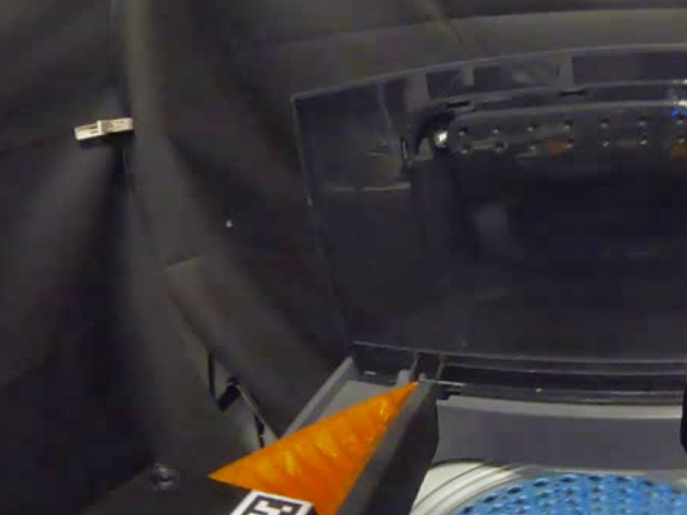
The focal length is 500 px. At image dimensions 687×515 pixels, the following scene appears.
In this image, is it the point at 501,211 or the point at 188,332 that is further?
the point at 188,332

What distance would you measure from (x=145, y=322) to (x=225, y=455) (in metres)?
0.421

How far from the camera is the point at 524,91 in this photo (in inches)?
9.48

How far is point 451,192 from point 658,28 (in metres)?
0.376

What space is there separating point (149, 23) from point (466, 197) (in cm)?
79.2

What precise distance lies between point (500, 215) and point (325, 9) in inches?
19.61

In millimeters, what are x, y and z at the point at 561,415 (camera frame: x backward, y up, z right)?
(-306, -128, 137)

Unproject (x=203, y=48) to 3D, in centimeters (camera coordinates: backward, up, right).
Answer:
(-75.8, 36.7, -26.5)

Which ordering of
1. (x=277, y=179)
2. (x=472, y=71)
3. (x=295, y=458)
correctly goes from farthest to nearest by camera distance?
(x=277, y=179) > (x=472, y=71) > (x=295, y=458)

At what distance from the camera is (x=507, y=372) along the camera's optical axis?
0.342 m

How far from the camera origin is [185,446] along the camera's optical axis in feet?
3.539

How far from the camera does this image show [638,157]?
0.730 ft

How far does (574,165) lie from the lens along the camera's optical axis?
0.244m

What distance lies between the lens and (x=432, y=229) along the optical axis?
1.039ft

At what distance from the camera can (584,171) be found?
24.3 cm

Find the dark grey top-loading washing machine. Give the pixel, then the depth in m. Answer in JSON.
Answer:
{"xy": [574, 421], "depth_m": 0.298}

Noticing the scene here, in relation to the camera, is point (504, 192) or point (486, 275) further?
point (486, 275)

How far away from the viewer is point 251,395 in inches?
42.13
